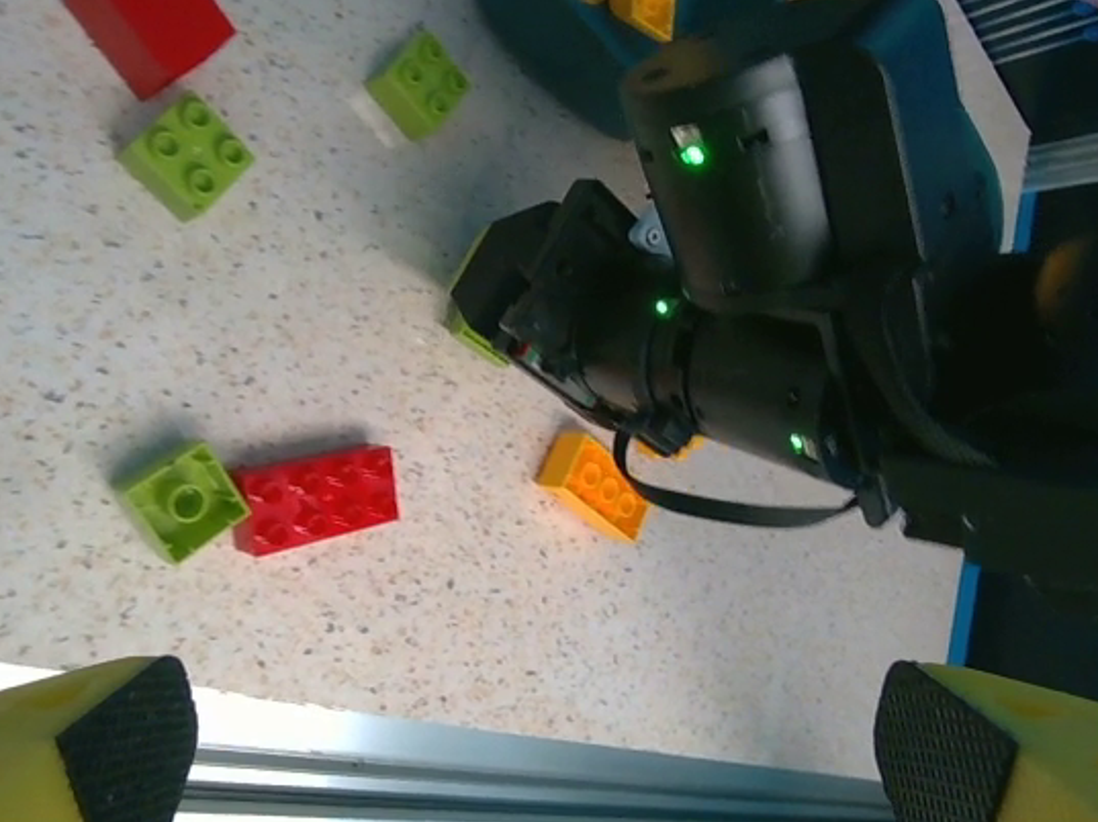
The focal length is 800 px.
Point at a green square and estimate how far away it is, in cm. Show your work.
Pixel: (189, 158)
Endpoints: (152, 192), (222, 123)
Size in the image = √((222 - 152)² + (192 - 123)²) = 98 px
True size ≈ 3.4 cm
Depth = focal length · true size / size in the image = 800 · 3.4 / 98 = 27.8 cm
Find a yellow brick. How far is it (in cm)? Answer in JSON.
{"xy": [579, 471], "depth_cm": 39.9}
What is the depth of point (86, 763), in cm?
7.3
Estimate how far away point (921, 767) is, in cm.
8.4
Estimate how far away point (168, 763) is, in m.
0.088
